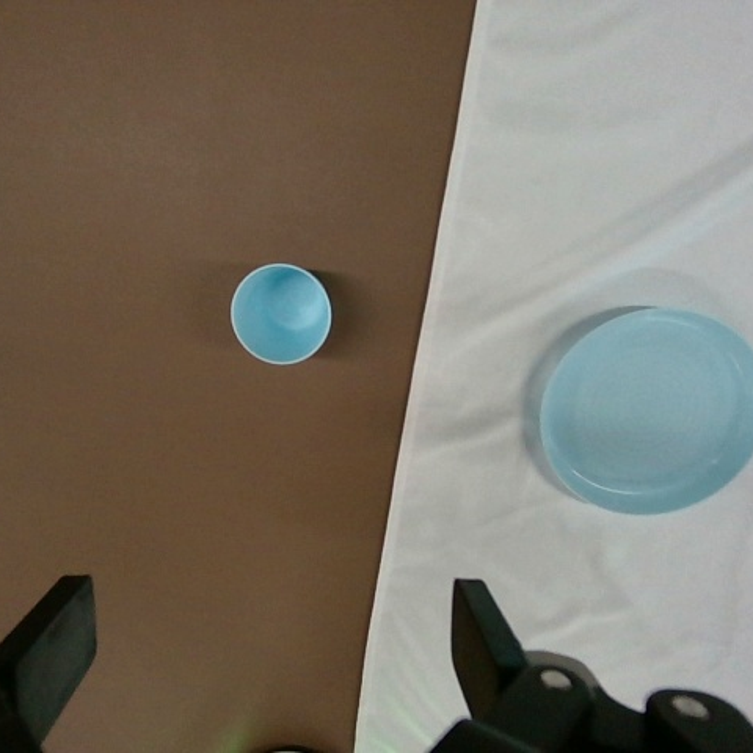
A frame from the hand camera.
Prompt: How far are the gripper fingertips from the cup located at (x=283, y=314)? Use cm. Reply in plain English.
Response: The straight-line distance between the gripper tips and the cup located at (x=283, y=314) is 38.2 cm.

